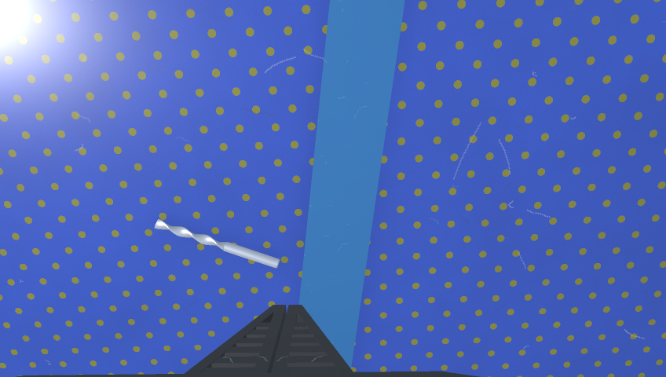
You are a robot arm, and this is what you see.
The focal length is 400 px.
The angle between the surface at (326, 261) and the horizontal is 0°.
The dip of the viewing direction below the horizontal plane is 75°.
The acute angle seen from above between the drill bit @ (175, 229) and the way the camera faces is 71°.
